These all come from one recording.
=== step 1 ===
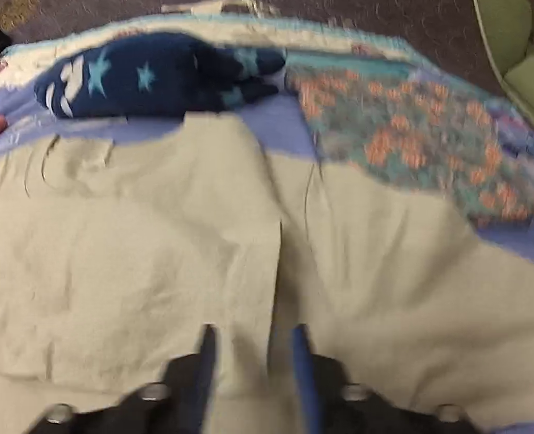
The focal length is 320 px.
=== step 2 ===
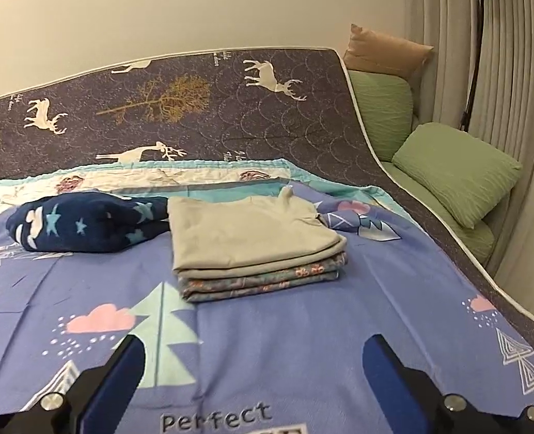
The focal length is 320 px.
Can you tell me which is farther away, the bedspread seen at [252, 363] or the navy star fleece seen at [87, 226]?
The navy star fleece
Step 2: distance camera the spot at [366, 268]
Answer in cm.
47.6 cm
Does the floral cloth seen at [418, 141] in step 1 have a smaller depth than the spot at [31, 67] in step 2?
Yes
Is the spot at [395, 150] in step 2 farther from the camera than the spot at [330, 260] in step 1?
Yes
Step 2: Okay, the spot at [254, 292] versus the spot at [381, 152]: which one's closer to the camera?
The spot at [254, 292]
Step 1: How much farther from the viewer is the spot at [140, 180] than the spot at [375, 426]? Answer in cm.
17.7 cm
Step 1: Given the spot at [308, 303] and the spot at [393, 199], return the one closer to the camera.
The spot at [308, 303]
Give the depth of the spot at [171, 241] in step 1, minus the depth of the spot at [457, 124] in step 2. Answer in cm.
-102.5 cm
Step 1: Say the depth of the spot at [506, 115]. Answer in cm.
36.8 cm
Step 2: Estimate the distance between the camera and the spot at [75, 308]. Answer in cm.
34.2 cm
